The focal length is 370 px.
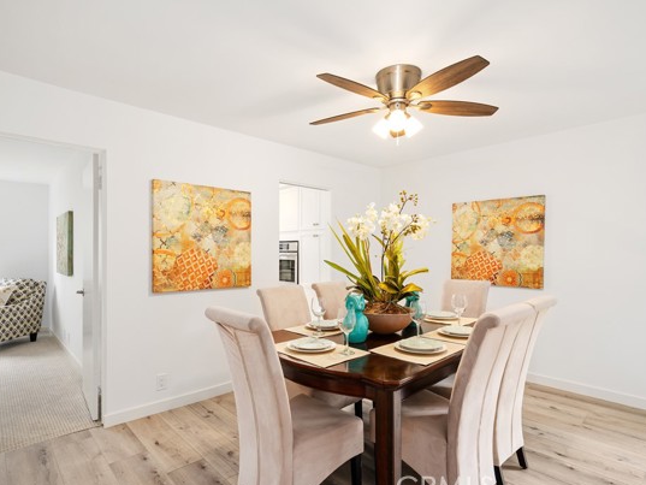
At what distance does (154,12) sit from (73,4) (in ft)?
1.09

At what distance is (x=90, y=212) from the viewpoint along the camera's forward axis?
2.78 metres

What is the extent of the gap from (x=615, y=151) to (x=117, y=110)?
12.9 feet

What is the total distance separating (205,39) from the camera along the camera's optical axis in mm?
1873

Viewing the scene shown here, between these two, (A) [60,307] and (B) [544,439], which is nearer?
(B) [544,439]

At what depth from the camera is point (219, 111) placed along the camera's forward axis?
111 inches

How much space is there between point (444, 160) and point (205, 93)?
2.76m

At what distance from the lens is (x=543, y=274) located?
342 cm

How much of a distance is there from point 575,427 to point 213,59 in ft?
11.1

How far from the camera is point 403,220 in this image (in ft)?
6.98

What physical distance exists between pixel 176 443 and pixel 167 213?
1624 mm

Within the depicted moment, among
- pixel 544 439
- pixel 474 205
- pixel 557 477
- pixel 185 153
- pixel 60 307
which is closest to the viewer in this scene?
pixel 557 477

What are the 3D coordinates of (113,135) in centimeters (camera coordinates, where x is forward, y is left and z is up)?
(261, 150, 77)

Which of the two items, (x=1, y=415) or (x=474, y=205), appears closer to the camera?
(x=1, y=415)

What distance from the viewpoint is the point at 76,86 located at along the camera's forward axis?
7.77ft

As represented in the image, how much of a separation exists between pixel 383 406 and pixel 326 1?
1705 millimetres

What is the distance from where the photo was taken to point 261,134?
337cm

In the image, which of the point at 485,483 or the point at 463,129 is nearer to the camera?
the point at 485,483

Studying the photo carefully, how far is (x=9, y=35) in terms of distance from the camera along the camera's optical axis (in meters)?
1.82

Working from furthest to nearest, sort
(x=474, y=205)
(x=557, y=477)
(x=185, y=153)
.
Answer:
(x=474, y=205) → (x=185, y=153) → (x=557, y=477)

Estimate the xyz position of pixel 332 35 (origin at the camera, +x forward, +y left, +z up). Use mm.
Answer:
(1825, -46, 1019)

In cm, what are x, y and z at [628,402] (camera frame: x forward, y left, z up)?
(298, -246, -129)

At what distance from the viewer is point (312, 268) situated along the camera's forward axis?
4.55m
